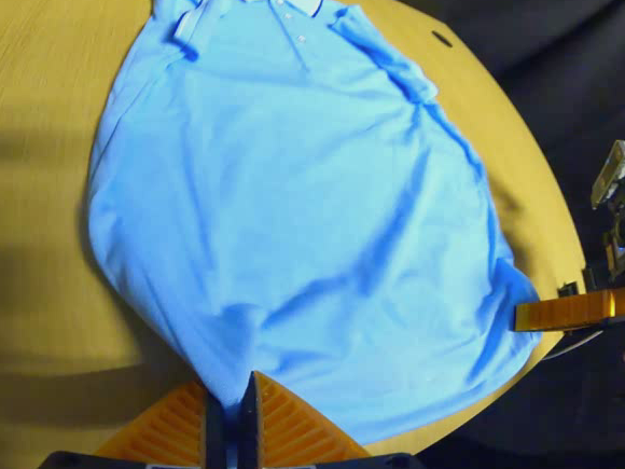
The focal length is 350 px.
The point at (364, 364) is further than the point at (7, 413) by how much? Round it.
10 cm.

Which of the two, the point at (413, 38) or the point at (398, 431), is further from the camera?
The point at (413, 38).

Work out how far the point at (91, 122) is from the camera's viewpoint. Round it.
16 cm.

Could you figure out which of the point at (99, 352) and the point at (253, 418) is farther away?
The point at (99, 352).

What's the 3D distance the point at (398, 431) to the point at (364, 364)? Round it.
6 cm.

Work out how far the point at (413, 38) is from the point at (253, 418). Round it.
62 cm.

